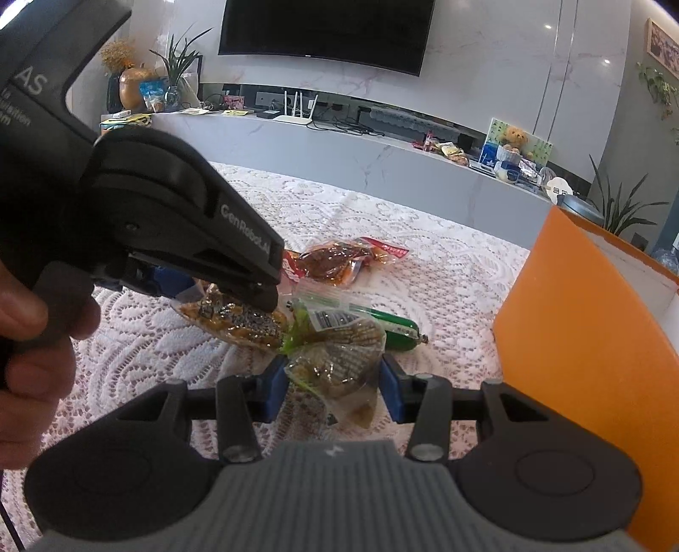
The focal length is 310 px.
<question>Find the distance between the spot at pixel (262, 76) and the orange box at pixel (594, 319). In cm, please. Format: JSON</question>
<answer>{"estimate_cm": 205.3}</answer>
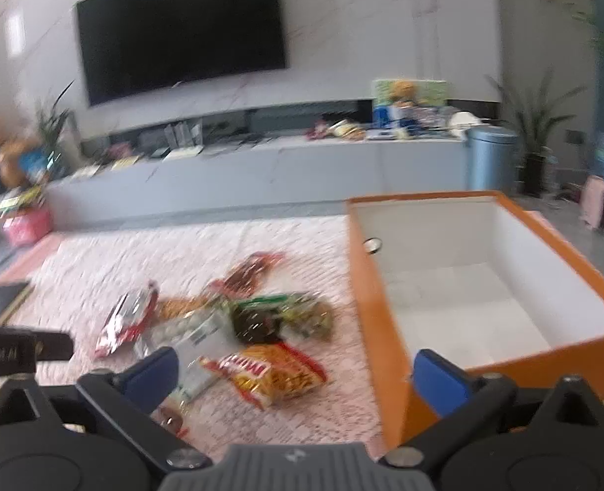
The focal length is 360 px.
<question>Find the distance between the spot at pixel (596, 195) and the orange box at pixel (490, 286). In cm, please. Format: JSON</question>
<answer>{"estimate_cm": 147.5}</answer>
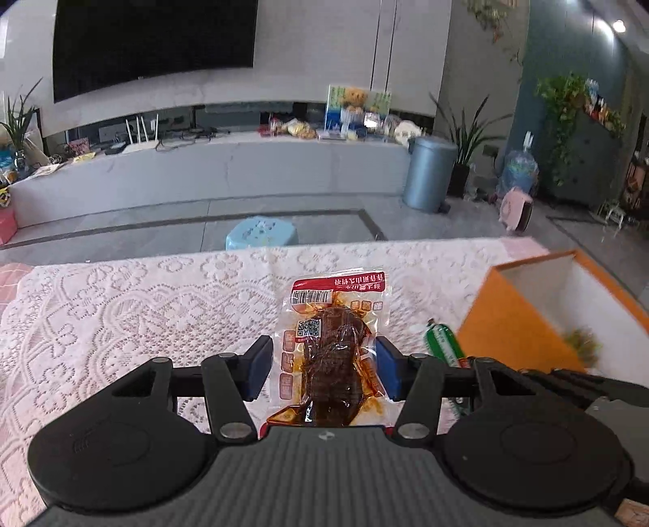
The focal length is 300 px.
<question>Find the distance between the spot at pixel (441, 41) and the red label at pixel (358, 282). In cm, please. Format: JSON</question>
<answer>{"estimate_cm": 208.4}</answer>
